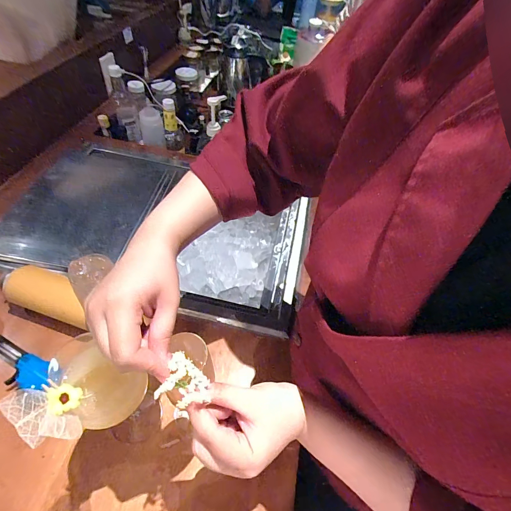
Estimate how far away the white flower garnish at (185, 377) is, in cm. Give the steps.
Edge pixels: (179, 351), (156, 399)
True size ≈ 4.4 cm
Apparent size = √((179 − 156)² + (399 − 351)²) = 53 px
Focal length ≈ 300 px
Distance = focal length × true size ÷ apparent size = 300 × 4.4 ÷ 53 = 24.9 cm
